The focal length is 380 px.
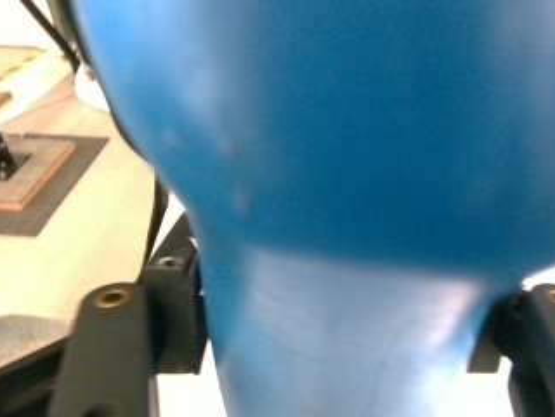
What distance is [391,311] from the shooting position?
0.061 metres

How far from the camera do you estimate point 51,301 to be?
1038mm

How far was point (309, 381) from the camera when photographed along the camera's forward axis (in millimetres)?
71

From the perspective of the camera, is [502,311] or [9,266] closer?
[502,311]

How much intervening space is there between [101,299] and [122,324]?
0.038ft

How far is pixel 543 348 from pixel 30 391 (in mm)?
88

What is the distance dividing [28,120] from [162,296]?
2202 mm

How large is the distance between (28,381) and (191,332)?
30 mm

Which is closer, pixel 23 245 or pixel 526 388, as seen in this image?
pixel 526 388

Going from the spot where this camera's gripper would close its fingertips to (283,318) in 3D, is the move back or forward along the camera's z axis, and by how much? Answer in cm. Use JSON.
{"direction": "back", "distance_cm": 4.7}

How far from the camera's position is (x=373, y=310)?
61mm

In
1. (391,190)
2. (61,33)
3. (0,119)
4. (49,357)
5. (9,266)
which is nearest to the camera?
(391,190)

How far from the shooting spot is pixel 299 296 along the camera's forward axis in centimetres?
6.1

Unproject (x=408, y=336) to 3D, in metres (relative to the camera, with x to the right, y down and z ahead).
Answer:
(0.023, 0.022, 0.065)

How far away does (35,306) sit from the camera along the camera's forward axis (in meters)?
1.023

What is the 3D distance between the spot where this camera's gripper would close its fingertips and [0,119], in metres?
2.273

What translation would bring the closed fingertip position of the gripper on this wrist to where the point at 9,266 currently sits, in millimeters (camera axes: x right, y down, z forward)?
(-814, 168, 1015)

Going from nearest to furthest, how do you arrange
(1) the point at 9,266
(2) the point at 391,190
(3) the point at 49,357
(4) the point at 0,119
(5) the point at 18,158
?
(2) the point at 391,190
(3) the point at 49,357
(1) the point at 9,266
(5) the point at 18,158
(4) the point at 0,119

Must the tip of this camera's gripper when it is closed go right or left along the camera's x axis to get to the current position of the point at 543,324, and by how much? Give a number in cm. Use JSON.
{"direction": "right", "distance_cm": 3.8}

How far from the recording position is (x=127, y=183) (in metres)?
1.469

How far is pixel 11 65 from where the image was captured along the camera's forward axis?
2383 millimetres

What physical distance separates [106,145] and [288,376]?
1810 mm

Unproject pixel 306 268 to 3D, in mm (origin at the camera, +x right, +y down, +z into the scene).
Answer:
(4, 9, 57)

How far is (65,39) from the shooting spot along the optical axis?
2.224m

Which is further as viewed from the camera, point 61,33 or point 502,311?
point 61,33

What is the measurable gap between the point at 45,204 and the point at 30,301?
0.446 m

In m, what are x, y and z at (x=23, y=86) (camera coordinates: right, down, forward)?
(-1.462, -0.704, 2.157)
